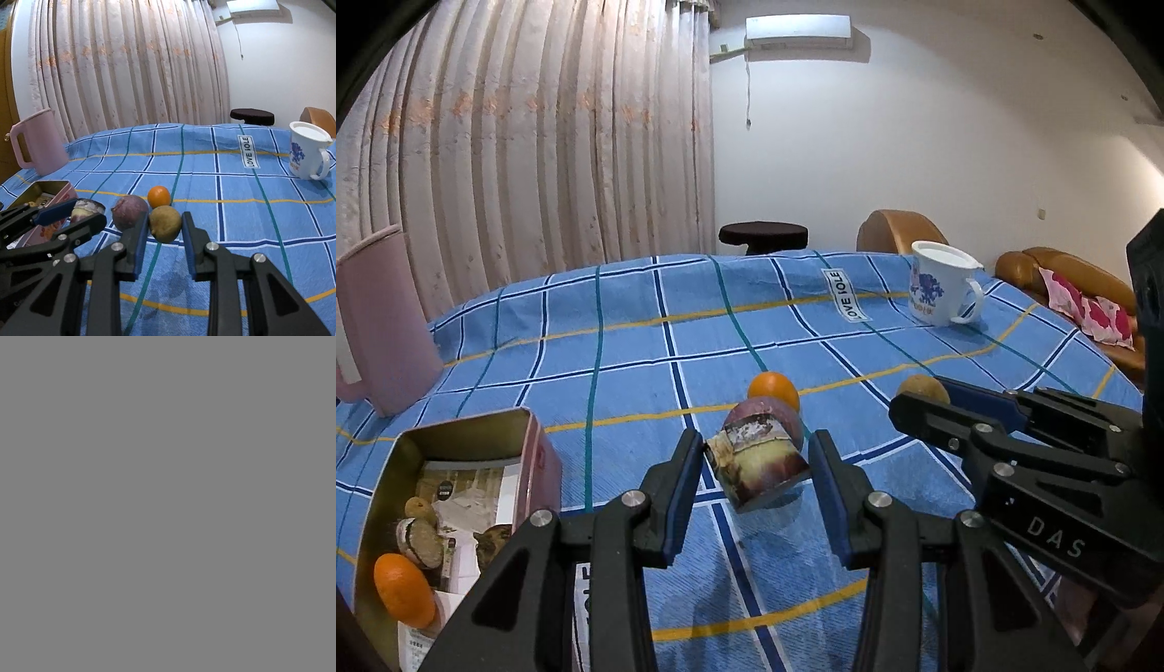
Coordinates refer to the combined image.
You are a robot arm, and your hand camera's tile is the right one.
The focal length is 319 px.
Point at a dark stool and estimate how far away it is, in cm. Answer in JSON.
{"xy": [763, 236], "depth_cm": 195.4}
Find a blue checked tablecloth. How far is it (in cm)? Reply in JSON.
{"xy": [626, 342], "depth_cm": 32.7}
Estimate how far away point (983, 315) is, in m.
0.37
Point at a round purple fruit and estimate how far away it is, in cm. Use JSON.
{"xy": [790, 416], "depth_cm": 17.2}
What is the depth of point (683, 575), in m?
0.13
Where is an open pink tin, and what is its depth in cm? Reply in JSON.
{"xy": [536, 466], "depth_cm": 14.1}
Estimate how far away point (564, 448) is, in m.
0.20
